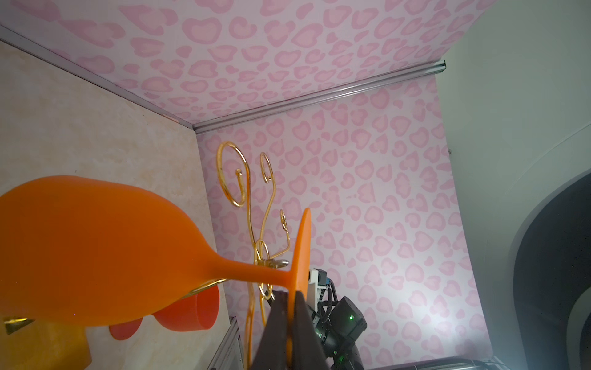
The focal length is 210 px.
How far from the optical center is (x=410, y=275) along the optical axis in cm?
79.6

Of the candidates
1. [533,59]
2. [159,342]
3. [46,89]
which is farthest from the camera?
[533,59]

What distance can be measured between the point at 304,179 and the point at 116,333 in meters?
0.647

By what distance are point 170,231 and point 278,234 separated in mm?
735

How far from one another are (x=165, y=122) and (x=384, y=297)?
962 millimetres

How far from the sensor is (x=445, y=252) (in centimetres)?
78.7

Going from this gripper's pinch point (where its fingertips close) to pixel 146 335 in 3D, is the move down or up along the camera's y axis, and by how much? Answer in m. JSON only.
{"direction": "down", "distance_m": 0.240}

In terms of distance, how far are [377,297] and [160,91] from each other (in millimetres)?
977

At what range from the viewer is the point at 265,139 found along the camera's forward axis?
32.78 inches

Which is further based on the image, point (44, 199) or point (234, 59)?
point (234, 59)

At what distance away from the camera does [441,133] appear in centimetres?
77.8

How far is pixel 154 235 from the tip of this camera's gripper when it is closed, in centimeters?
8.0

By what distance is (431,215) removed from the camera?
2.593ft

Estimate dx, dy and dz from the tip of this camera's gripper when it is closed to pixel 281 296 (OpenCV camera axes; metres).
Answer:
(-0.002, -0.007, -0.006)

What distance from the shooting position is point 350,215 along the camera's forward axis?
0.814m

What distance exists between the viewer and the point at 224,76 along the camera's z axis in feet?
1.846

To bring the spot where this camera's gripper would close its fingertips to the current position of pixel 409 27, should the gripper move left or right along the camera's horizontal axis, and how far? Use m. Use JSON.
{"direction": "right", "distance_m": 0.325}

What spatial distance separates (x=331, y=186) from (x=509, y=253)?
214.7 cm

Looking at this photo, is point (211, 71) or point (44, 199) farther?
point (211, 71)

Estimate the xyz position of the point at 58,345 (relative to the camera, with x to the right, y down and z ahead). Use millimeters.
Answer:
(-303, 198, 272)

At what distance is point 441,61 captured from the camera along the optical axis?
74.1 cm

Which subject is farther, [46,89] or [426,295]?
[426,295]

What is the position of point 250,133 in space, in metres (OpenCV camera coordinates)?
(-0.149, -0.194, 0.836)

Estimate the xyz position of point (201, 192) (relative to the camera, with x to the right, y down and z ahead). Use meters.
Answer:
(-0.314, 0.026, 0.754)

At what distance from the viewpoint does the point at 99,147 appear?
1.325 feet

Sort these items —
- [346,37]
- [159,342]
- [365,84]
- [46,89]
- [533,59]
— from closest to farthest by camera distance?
[46,89]
[159,342]
[346,37]
[365,84]
[533,59]

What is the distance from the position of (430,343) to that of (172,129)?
3.827 ft
